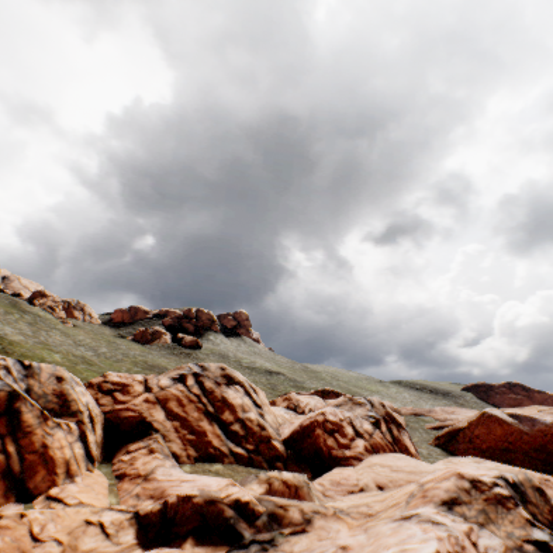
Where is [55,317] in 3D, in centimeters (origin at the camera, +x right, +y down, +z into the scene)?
(-3620, 715, 7796)

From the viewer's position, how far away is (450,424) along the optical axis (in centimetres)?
5800

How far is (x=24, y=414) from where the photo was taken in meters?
25.3

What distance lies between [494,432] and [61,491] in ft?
138

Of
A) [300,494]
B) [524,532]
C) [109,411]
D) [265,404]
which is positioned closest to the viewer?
[524,532]

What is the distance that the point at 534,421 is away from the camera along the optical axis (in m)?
46.0

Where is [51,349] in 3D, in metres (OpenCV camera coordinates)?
(-27.23, 9.24, 57.43)

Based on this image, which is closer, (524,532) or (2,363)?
(524,532)

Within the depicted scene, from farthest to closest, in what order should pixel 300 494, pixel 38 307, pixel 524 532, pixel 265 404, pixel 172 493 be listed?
pixel 38 307 → pixel 265 404 → pixel 300 494 → pixel 172 493 → pixel 524 532

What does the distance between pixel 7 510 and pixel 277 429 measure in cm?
2218

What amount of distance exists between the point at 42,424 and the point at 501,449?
44.4 metres

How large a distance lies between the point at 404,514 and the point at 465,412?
58.2 meters

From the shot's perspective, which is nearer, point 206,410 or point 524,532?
point 524,532

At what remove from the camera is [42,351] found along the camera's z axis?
181ft

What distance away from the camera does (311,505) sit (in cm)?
2215

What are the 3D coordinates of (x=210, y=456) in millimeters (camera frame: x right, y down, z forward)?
(-4738, 13507, 33526)

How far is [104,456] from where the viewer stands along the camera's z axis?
31565mm

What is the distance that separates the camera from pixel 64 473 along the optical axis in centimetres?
2551

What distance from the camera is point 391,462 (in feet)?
112

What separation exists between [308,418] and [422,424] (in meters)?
29.5

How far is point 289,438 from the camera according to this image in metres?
37.5

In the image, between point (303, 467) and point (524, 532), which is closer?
point (524, 532)

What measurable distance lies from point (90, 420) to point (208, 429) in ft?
28.4
